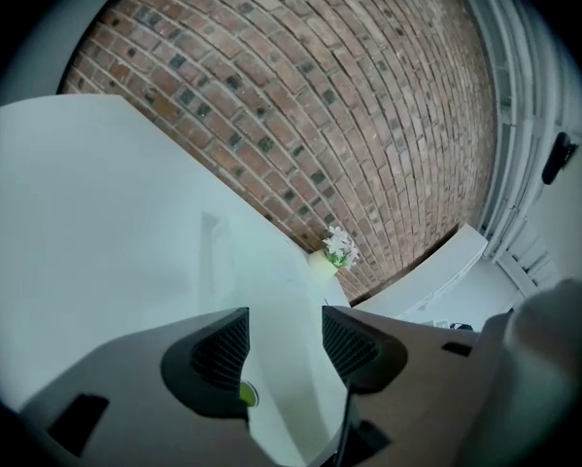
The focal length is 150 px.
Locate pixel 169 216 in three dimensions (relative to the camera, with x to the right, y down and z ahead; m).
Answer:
(-0.191, -0.027, 0.192)

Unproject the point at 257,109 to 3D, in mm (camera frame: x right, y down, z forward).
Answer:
(-90, -337, 325)

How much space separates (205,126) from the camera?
0.321 meters

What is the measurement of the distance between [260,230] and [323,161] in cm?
29.8

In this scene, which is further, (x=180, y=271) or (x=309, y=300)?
(x=309, y=300)

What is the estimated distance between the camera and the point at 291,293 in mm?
344

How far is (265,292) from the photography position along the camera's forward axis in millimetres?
277

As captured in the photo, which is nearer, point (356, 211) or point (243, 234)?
point (243, 234)

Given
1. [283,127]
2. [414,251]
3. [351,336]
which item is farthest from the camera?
[414,251]

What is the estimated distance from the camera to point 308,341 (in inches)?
10.73

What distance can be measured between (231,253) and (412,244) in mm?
1160

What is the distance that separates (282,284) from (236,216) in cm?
20.4

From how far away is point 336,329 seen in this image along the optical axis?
0.078m

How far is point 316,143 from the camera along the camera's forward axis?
1.347ft

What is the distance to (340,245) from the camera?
1.647 ft

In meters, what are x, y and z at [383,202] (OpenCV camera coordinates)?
(0.421, -0.141, 0.599)

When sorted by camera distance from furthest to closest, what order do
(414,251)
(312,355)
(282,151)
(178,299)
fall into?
1. (414,251)
2. (282,151)
3. (312,355)
4. (178,299)

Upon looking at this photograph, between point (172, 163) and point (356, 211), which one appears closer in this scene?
point (172, 163)

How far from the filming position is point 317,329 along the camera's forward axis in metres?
0.330

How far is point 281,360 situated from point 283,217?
0.448 metres

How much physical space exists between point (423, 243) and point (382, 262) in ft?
1.355

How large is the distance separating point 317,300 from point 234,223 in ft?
1.100

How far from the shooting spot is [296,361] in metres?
0.211
